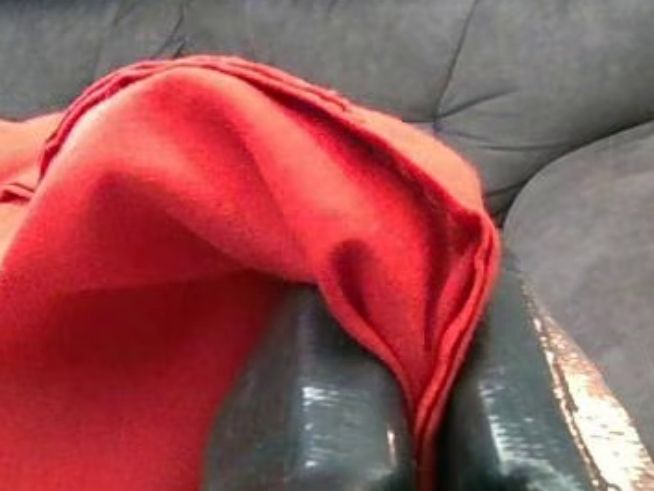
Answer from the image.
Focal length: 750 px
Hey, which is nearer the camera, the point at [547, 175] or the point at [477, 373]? The point at [477, 373].
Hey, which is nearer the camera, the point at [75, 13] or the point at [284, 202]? The point at [284, 202].
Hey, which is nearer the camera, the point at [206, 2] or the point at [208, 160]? The point at [208, 160].
